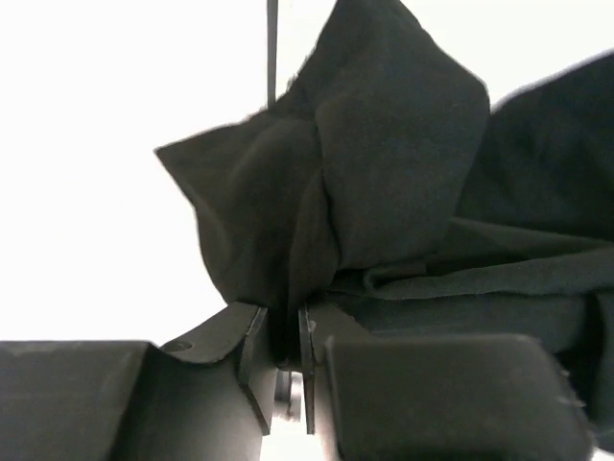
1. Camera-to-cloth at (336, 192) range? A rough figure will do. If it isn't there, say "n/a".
12 centimeters.
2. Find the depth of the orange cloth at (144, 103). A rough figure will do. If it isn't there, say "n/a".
n/a
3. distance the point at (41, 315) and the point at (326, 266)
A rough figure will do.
52 centimeters.
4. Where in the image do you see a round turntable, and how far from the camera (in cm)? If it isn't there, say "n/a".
n/a
